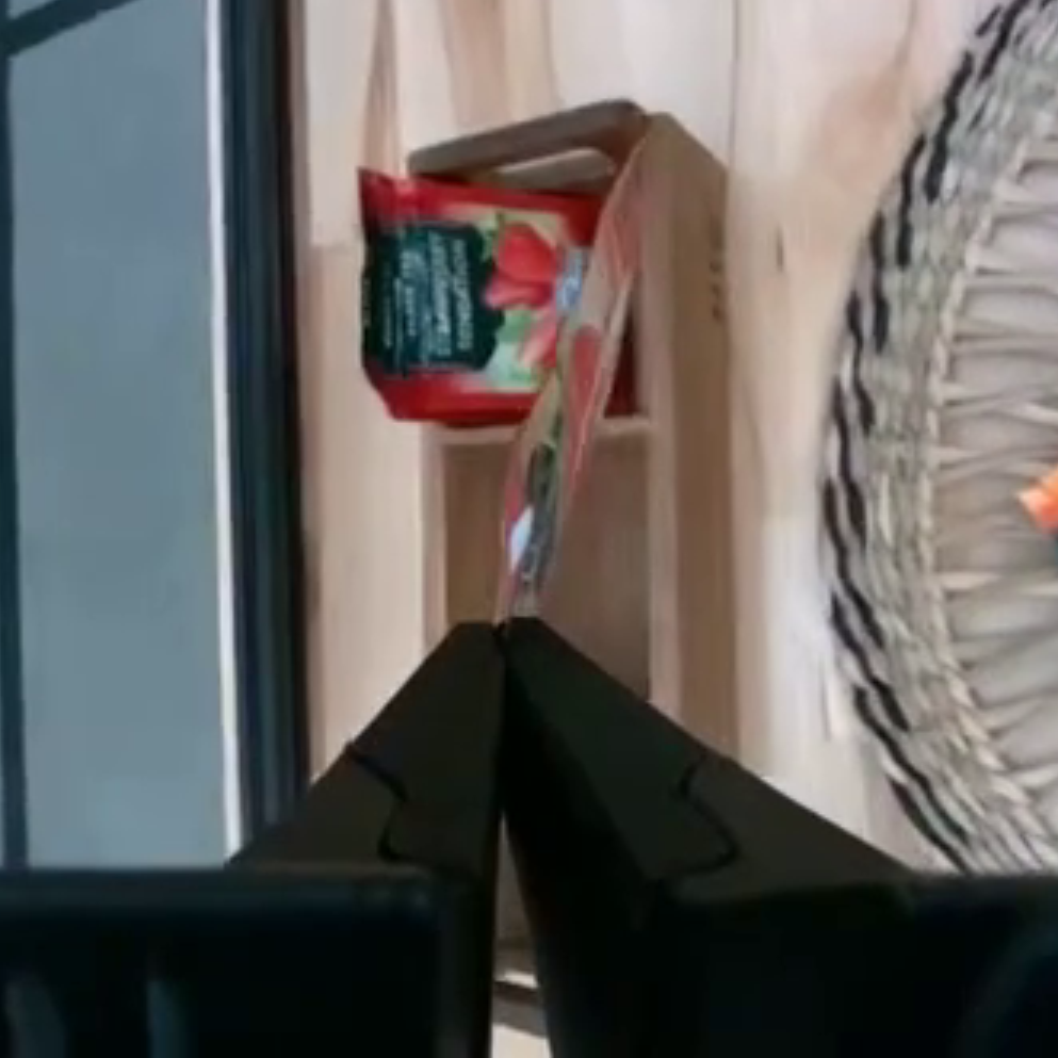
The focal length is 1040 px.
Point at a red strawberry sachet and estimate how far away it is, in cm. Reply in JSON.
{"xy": [477, 247], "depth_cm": 29.0}
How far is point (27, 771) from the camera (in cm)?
186.5
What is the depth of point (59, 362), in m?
1.826
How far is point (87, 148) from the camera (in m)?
1.798
